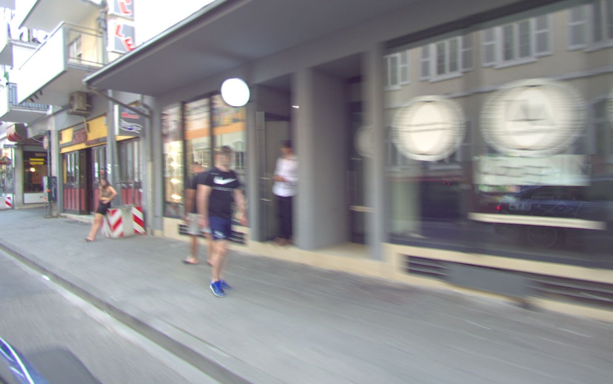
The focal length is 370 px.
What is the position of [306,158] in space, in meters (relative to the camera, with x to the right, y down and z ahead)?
(0.01, -0.52, 5.82)

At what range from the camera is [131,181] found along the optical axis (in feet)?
35.4

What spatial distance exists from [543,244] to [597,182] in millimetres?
786

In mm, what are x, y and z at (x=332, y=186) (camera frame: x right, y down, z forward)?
(446, -95, 6190)

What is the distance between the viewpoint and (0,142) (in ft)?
81.3

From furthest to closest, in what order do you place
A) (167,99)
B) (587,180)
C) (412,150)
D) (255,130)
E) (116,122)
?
(116,122) → (167,99) → (255,130) → (412,150) → (587,180)

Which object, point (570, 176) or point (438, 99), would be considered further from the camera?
point (438, 99)

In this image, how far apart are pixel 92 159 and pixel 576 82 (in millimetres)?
14943

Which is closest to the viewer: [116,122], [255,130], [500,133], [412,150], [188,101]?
[500,133]

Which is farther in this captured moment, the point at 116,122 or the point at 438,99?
the point at 116,122

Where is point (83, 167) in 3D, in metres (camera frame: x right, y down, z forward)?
(-8.67, -0.95, 14.36)

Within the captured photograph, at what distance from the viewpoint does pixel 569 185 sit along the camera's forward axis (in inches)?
141

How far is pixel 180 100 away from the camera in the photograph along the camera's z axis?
853 centimetres

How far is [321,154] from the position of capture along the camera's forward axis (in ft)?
19.6

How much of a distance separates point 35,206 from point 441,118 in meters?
25.9

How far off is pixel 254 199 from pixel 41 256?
497 cm

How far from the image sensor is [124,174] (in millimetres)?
11855

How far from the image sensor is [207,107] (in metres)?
7.75

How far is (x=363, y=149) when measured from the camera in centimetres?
628

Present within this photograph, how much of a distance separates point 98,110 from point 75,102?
1.18 m

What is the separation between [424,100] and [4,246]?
1064 centimetres

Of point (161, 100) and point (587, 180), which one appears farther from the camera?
point (161, 100)

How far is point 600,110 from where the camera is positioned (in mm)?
3402
